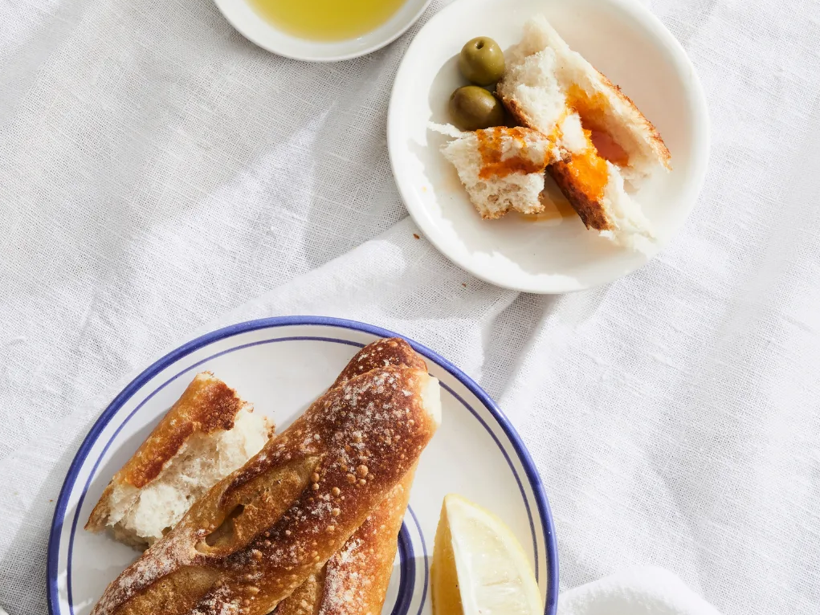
distance point (777, 221) to the white ceramic bowl at (613, 56) - 10.1 centimeters
camera-to-white ceramic bowl at (613, 56) distance - 56.3 centimeters
estimated depth of the plate with blue rim at (283, 395) - 53.7 centimeters
Euclidean point (397, 298)–the plate with blue rim at (283, 395) - 6.3 centimeters
